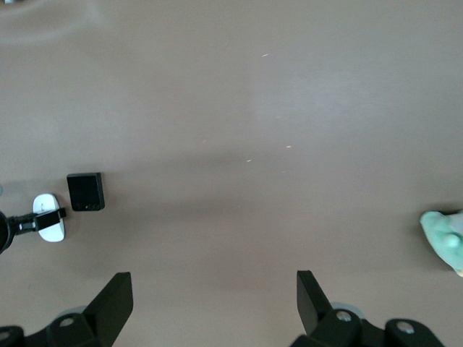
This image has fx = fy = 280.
Q1. What gripper opening do I need for the phone, in inches?
A1. 3

Q2. How far does the phone lie from the point of view of this shot, in inches?
A2. 24

